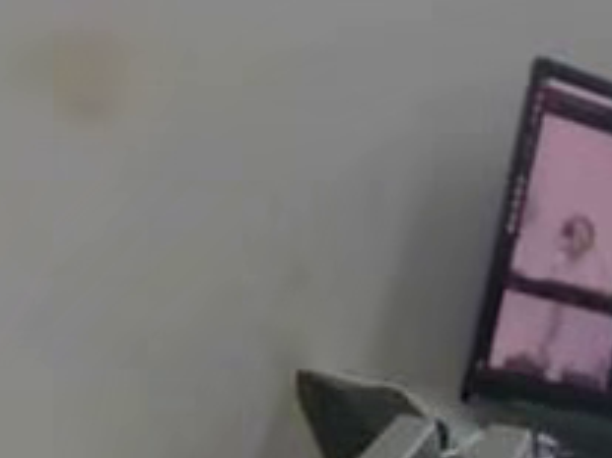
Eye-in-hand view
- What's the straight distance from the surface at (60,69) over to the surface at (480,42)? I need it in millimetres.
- 338 mm
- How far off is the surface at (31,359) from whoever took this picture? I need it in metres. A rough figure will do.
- 0.69 m
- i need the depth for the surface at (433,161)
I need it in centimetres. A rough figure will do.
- 81 cm
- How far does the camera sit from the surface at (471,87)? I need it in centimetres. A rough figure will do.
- 82 cm
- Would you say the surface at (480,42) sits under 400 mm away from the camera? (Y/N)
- N
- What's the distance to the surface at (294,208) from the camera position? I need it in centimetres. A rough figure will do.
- 76 cm
